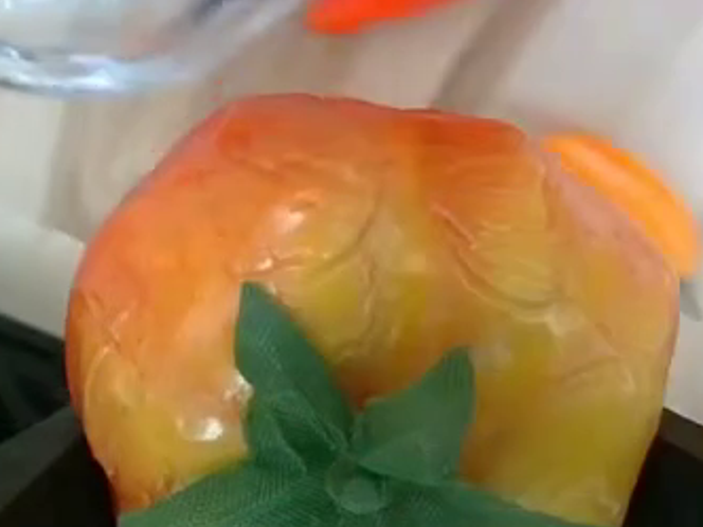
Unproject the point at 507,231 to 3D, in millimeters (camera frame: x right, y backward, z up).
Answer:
(16, -73, 3)

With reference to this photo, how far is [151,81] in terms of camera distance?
0.16 m

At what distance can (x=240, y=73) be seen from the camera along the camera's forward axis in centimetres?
16.1

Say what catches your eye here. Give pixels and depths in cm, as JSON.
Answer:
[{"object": "orange-yellow tomato", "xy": [377, 339], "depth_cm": 7.0}]

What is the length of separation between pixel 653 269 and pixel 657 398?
1.5 centimetres

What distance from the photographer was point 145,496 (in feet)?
0.25

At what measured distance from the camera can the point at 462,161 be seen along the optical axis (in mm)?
77

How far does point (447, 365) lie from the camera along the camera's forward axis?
0.225 ft

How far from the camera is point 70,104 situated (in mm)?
160

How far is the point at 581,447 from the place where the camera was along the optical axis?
0.246 ft

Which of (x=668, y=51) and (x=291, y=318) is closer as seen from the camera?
(x=291, y=318)

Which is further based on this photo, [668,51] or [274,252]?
[668,51]

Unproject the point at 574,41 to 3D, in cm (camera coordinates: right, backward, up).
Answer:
(5.1, -16.5, 5.1)

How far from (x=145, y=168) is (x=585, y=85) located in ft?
0.35

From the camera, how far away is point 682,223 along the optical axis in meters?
0.18

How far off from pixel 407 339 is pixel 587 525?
0.03m

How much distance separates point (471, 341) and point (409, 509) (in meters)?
0.02
